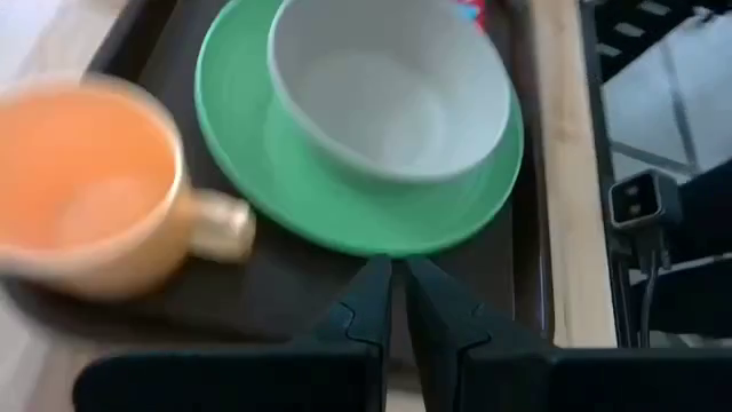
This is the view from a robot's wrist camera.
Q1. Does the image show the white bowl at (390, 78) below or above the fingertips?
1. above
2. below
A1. 1. above

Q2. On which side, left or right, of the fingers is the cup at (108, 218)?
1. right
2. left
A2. 2. left

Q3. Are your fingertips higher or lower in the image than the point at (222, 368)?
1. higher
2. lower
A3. 1. higher

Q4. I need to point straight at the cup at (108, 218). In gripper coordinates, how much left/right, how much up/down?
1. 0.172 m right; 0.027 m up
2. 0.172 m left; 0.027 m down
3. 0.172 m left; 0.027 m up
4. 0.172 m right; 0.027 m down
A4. 2. 0.172 m left; 0.027 m down

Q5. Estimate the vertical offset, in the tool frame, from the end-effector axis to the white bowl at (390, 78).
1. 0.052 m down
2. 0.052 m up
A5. 2. 0.052 m up

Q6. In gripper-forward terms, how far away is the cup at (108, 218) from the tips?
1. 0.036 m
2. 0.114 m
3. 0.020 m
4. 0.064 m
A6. 2. 0.114 m

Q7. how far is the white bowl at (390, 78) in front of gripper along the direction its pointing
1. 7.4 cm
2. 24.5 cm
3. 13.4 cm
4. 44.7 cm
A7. 2. 24.5 cm

